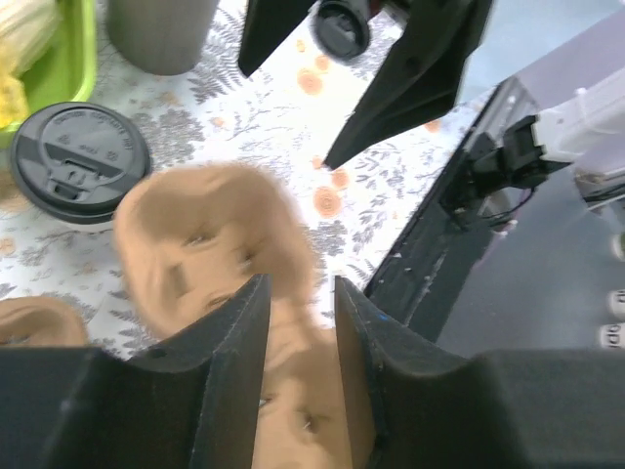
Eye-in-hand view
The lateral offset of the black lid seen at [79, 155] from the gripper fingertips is 15.4 cm left.
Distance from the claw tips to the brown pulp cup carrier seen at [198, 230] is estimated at 11.6 cm.
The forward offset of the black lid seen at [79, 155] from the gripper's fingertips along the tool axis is 12.8 cm.
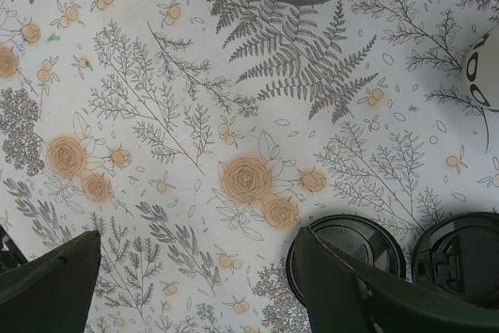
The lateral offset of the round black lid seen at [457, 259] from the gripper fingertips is 20.6 cm right.
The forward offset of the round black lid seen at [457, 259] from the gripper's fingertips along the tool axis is 6.7 cm.
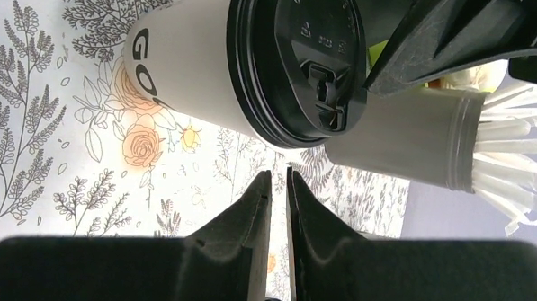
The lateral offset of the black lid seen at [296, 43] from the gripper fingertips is 0.7 cm right.
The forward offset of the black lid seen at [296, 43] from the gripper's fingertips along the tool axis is 3.6 cm.
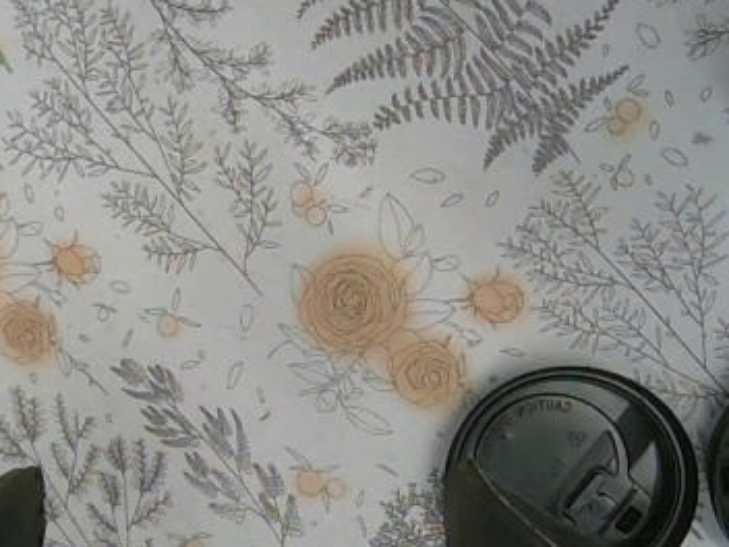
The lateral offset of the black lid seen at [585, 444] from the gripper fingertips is 13.3 cm right.
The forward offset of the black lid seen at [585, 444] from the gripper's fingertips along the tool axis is 10.7 cm.
